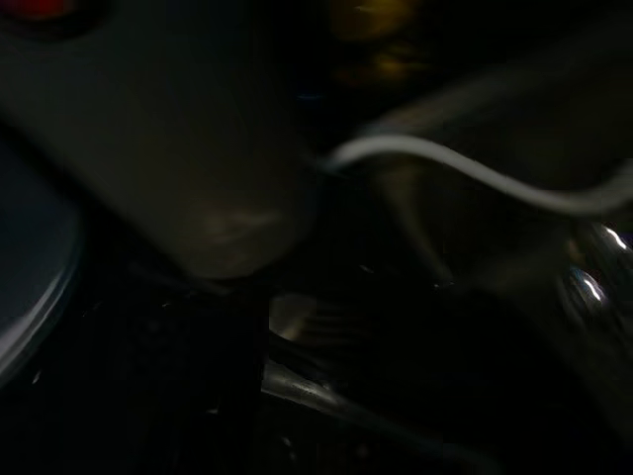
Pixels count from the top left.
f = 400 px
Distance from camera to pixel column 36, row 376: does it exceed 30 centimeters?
No
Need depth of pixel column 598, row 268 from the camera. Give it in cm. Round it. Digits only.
36
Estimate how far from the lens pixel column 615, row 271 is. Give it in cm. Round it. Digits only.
35
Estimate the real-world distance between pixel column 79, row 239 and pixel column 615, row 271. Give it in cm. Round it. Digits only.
43
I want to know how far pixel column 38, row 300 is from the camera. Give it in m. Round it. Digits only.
0.23
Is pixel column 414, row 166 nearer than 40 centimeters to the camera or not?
Yes
